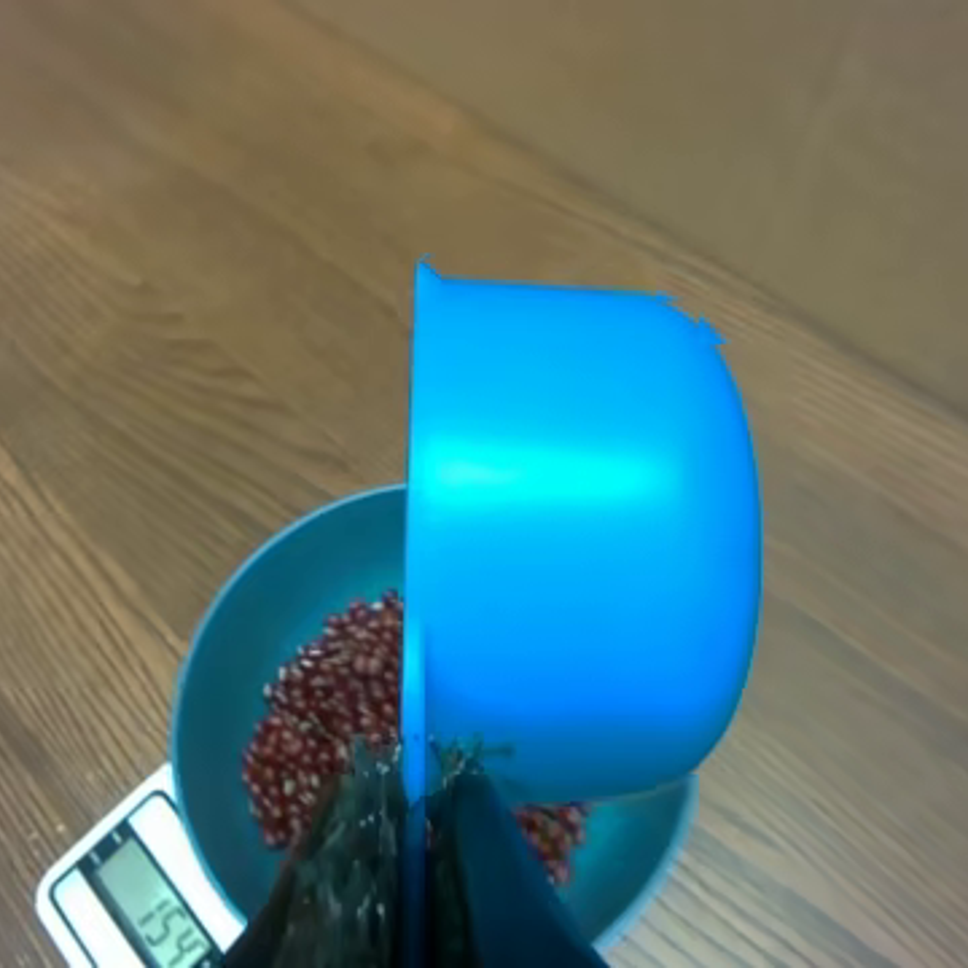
If the gripper were to line up with the bright blue scoop located at (579, 536), would it shift left or right? Reply in plain English.
Answer: In the photo, the bright blue scoop located at (579, 536) is found to the right of the gripper.
How much higher or lower than the tool line is the bright blue scoop located at (579, 536), as seen by the wrist camera? Reply in plain English.
Answer: The gripper's vertical error to the bright blue scoop located at (579, 536), expressed in its own frame, is 2.1 cm up.
How much further along its pointing direction must the tool tip go to reach the level of the bright blue scoop located at (579, 536)? Reply in plain English.
Answer: Along the tool axis, the bright blue scoop located at (579, 536) sits beyond the tool tip by 2.1 cm.
